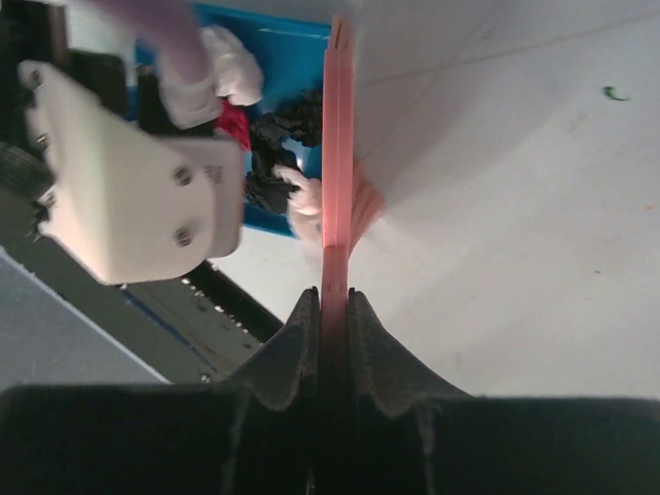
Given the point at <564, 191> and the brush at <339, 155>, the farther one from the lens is the point at <564, 191>.
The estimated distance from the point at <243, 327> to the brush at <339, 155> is 24.6 cm.
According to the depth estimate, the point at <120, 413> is 3.2 cm from the camera.
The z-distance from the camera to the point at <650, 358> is 26.3 cm.
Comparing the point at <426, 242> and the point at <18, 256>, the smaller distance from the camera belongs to the point at <426, 242>.
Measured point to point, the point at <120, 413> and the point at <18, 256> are 43.8 cm apart.
